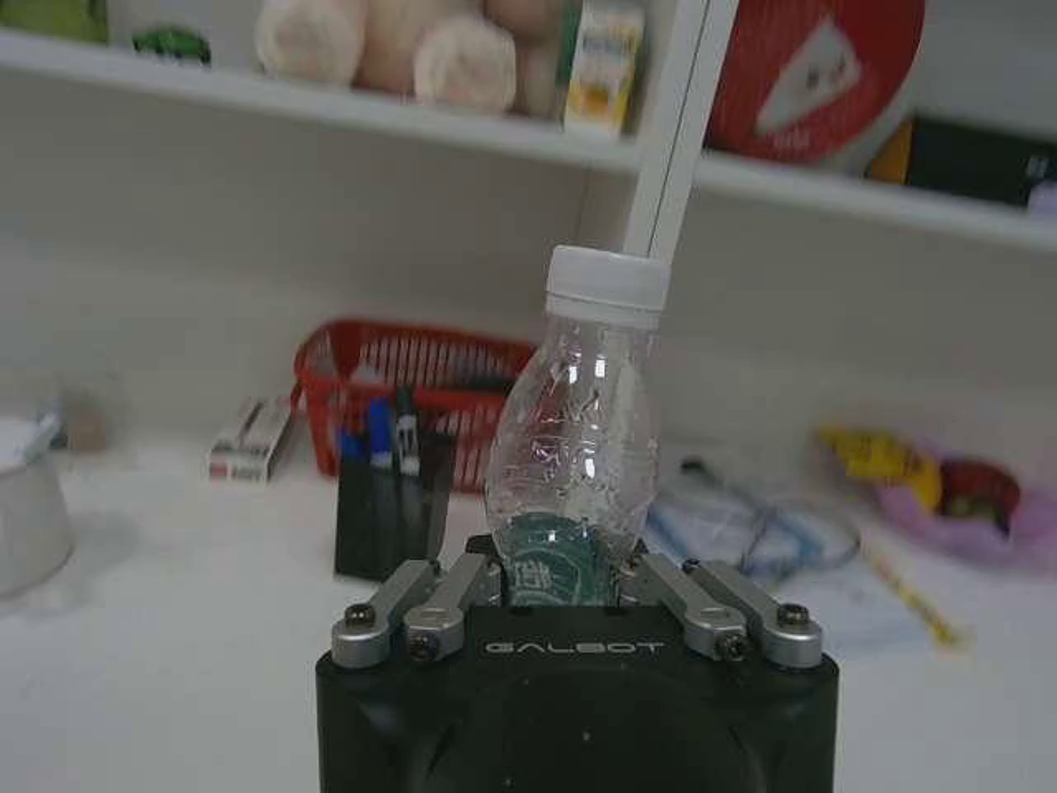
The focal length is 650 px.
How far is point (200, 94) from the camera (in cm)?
41.7
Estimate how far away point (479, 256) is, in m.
0.703
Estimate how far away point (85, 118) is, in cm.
62.9
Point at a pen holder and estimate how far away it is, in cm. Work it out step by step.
Pixel: (390, 512)
Edge pixels: (337, 503), (446, 509)
Apparent size = sqrt((446 - 337)^2 + (509 - 503)^2) = 109 px
Physical size: about 8.2 cm
Distance = focal length * physical size / apparent size = 650 * 8.2 / 109 = 48.9 cm
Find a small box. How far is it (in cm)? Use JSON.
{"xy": [243, 453], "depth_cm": 60.1}
